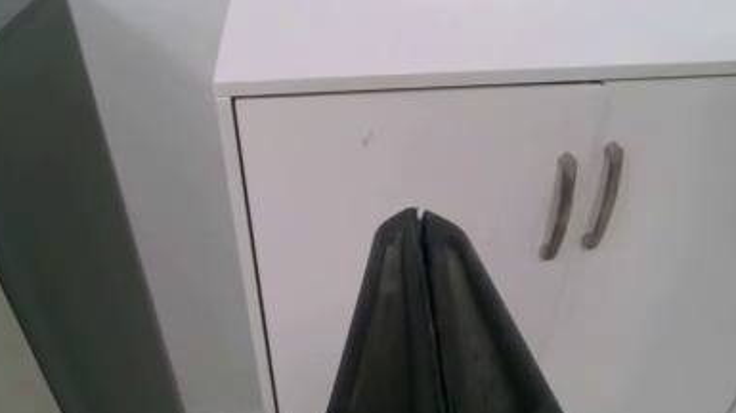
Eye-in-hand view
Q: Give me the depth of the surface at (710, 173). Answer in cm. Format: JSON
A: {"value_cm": 49.2}
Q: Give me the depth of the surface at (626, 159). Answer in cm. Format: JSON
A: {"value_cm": 47.4}
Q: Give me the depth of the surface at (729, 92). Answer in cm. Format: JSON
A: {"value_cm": 45.4}
